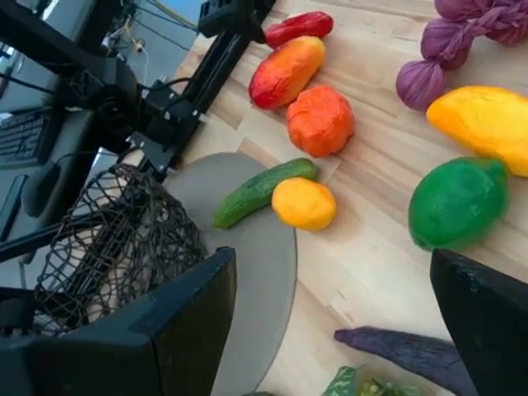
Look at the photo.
1. When passing the green fruit seen at <457, 204> over to the orange tomato seen at <319, 119>, does the object travel rightward in the photo?
no
2. If a plan requires the yellow pepper seen at <506, 131> to be right of the gripper in the camera view, is that requirement met?
yes
3. If the lemon seen at <303, 204> were nudged slightly rightward in the image, would it get farther sideways from the yellow pepper seen at <506, 131>?
no
4. In the camera image, does the green fruit seen at <457, 204> fail to be on the gripper's left?
yes
5. If a banner gradually covered the image from the bottom up, which of the green fruit seen at <457, 204> or the orange tomato seen at <319, 119> would be hidden first?
the green fruit
6. With a left-right mirroring error, which side of the gripper would the cucumber seen at <259, 190> show up on in the camera image, left or right?
right
